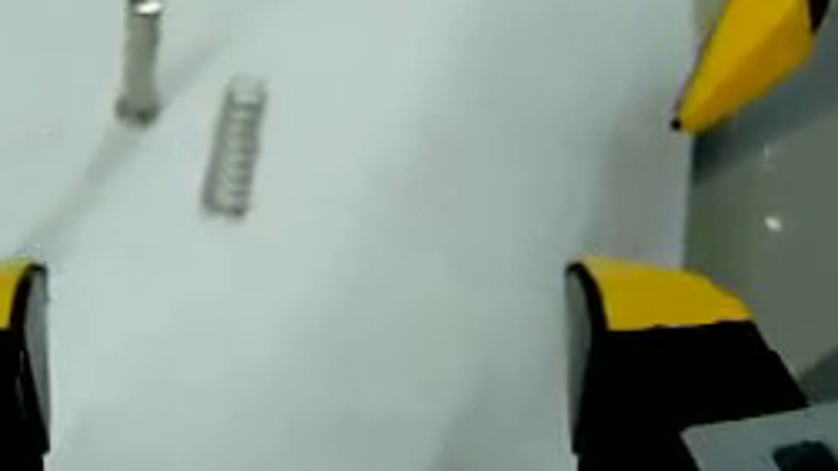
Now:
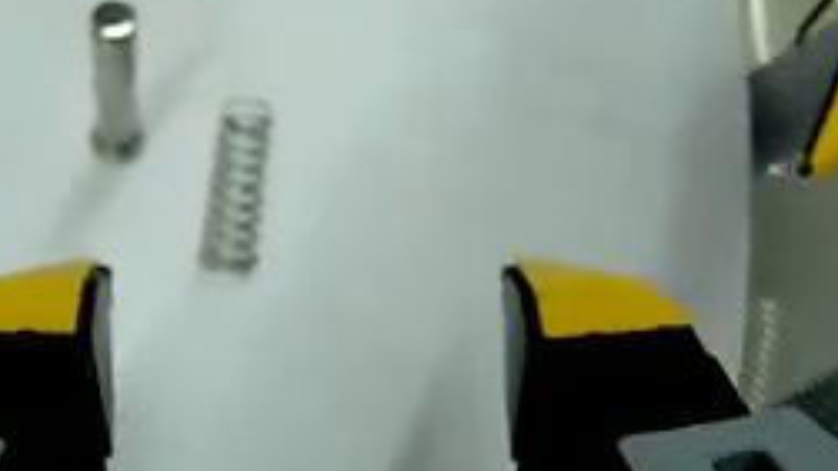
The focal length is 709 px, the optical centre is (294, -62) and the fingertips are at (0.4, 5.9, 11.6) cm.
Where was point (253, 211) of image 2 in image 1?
[248, 168]
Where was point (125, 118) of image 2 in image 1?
[146, 90]
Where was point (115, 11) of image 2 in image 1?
out of view
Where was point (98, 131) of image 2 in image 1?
[123, 99]
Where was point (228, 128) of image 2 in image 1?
[230, 103]
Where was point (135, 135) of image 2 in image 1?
[153, 105]
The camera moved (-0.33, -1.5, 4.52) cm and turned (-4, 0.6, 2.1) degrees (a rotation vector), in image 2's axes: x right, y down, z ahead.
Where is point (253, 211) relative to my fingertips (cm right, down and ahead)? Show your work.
Match in image 1: (248, 168)
Lens distortion: small
Corrected for the turn = (248, 168) rotated by (4, -0.6, -2.1) degrees = (249, 116)
Shift in y = 116 − 211 = -95 px
Pixels from centre = 116 − (-62) = 178 px
Depth = (focal length × move down − pixels from centre × move ahead) / shift = (709 × (-1.5) − 178 × 4.52) / (-95) = (-1063.5 − 804.56) / (-95) = -1868.06 / (-95) = 19.7 cm
Right of the camera ≈ -1.2 cm
Down from the camera ≈ 8.0 cm
Offset = (right, down, depth) − fingertips = (-1.2, 8.0, 19.7) − (0.4, 5.9, 11.6) = (-1.6, 2.1, 8.1) cm
Would closing now pinch that exact spot? no
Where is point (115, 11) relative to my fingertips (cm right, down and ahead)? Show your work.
Match in image 1: out of view, so can't triangulate
Depth by eye ≈ 16.8 cm
Right of the camera ≈ -4.4 cm
Down from the camera ≈ 1.8 cm
Offset = (right, down, depth) − fingertips = (-4.4, 1.8, 16.8) − (0.4, 5.9, 11.6) = (-4.8, -4.1, 5.2) cm
Would closing now pinch that exact spot? no
